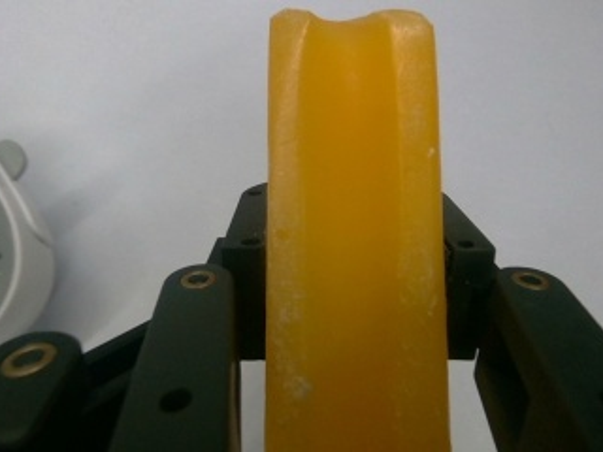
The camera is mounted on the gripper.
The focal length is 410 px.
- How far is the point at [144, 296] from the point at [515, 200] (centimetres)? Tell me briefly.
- Just about 20.4 cm.
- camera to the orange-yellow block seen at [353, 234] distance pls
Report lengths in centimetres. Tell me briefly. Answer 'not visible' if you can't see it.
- Roughly 6.9 cm from the viewpoint.
